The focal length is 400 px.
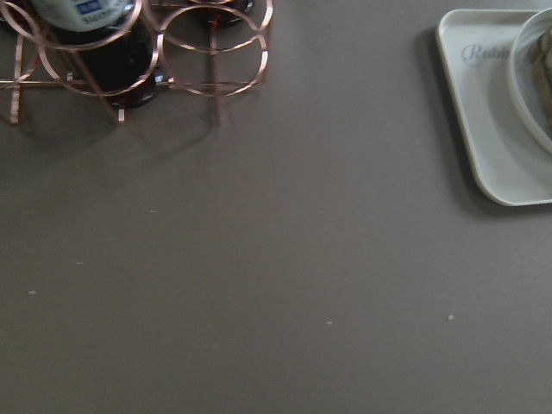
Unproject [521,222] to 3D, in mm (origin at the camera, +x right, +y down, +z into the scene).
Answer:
(240, 12, 392)

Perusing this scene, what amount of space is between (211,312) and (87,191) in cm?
14.9

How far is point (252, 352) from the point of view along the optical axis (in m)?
0.333

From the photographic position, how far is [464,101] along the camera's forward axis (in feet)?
1.354

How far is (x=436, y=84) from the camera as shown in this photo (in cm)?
41.7

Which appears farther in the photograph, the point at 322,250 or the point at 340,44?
the point at 340,44

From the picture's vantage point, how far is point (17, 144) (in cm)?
34.7

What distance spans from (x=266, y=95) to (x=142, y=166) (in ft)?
0.442

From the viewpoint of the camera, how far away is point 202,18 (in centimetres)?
39.1

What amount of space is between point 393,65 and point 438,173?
122 mm

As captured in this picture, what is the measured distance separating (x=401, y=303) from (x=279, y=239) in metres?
0.122

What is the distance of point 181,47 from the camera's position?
0.390 meters

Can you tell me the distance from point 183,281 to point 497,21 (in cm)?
43.4

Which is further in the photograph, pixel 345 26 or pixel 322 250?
pixel 345 26

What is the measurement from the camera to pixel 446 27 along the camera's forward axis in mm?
431

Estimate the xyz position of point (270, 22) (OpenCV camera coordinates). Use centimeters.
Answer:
(-0.6, -18.7, 40.2)

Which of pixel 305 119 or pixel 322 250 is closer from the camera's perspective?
pixel 322 250

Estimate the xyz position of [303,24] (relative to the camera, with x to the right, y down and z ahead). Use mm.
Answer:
(27, -190, 412)

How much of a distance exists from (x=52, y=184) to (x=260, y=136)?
0.613 feet

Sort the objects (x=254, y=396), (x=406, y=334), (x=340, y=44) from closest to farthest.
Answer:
(x=254, y=396) → (x=406, y=334) → (x=340, y=44)

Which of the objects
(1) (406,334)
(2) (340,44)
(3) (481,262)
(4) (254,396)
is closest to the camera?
(4) (254,396)

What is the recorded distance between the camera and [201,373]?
1.064 ft

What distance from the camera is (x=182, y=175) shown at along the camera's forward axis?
1.181 ft
